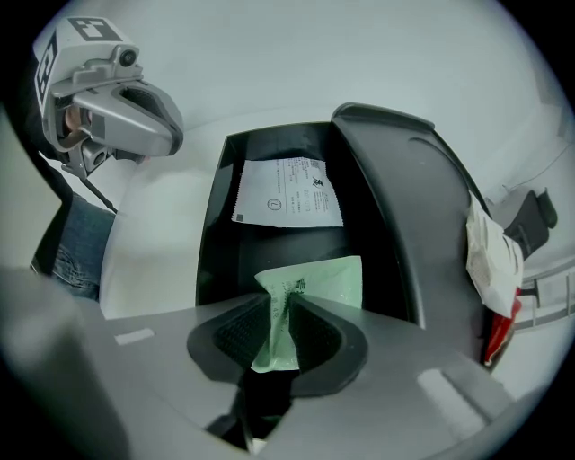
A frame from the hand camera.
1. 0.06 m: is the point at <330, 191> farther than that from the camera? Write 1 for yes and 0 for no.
1
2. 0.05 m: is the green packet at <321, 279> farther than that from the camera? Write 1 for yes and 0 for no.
1
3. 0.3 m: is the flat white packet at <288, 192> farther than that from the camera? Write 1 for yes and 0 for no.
0
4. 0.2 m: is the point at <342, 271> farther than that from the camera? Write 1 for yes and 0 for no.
0
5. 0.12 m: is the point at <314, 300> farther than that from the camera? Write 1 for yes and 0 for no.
0
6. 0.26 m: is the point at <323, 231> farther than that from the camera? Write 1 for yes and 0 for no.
0
